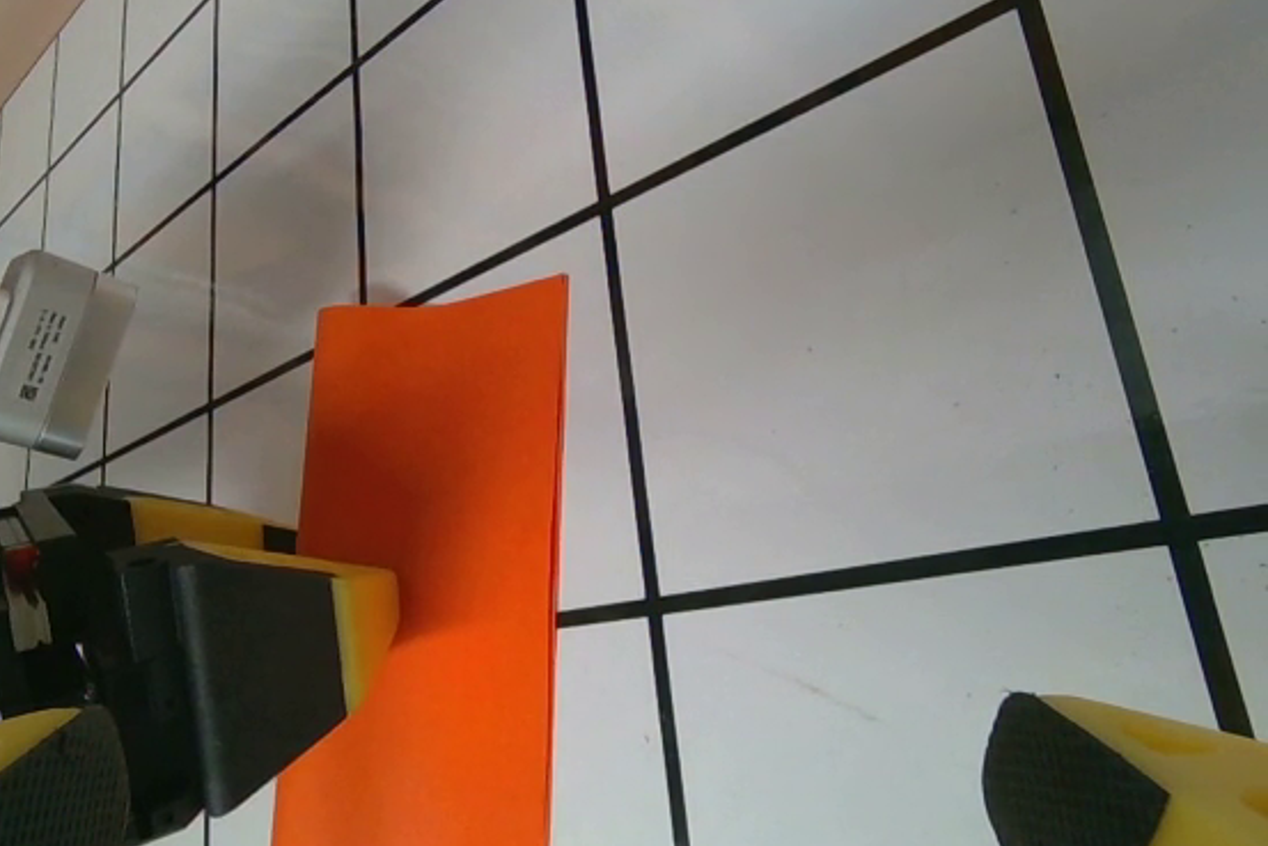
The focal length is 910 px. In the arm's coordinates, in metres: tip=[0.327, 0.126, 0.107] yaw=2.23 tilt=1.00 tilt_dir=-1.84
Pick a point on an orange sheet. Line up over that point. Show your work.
Orange sheet: at (413, 815)
Spot straight below the gripper: (919, 711)
Error right in the picture ≈ -0.138 m
Error up in the picture ≈ -0.027 m
Picture right, in the arm's axes = (cos(yaw), sin(yaw)) = (cos(2.23), sin(2.23)) = (-0.612, 0.790)
Picture up, in the arm's axes = (-sin(yaw), cos(yaw)) = (-0.790, -0.612)
Move = error right * picture right + error up * picture up = -0.138 * (-0.612, 0.790) + (-0.027) * (-0.790, -0.612) = (0.106, -0.092) m
Goal = tip + move = (0.327, 0.126) + (0.106, -0.092) = (0.433, 0.034) m
Distance to move = sqrt(0.106^2 + (-0.092)^2) = 0.140 m
Lined up to begin with (within 0.02 m)? 0.140 >= 0.02, so no
